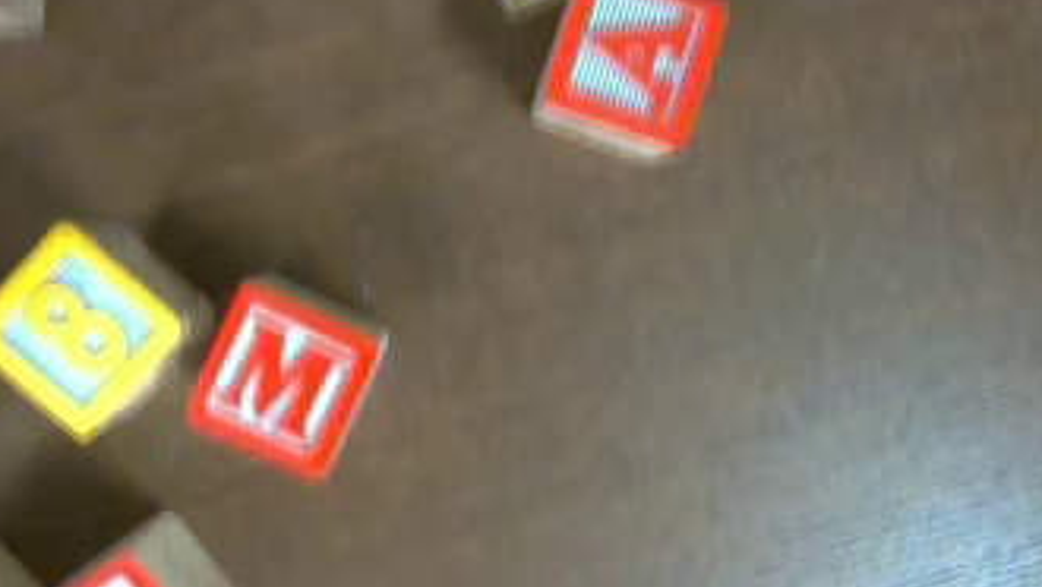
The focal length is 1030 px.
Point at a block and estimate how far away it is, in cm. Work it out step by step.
Location: (636, 55)
Endpoints: (558, 37), (704, 88)
Apparent size = sqrt((704 - 558)^2 + (88 - 37)^2) = 155 px
Actual size ≈ 3.0 cm
Distance = focal length * actual size / apparent size = 1030 * 3.0 / 155 = 19.9 cm
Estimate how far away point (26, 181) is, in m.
0.222
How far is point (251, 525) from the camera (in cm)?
23.4
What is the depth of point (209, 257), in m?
0.227
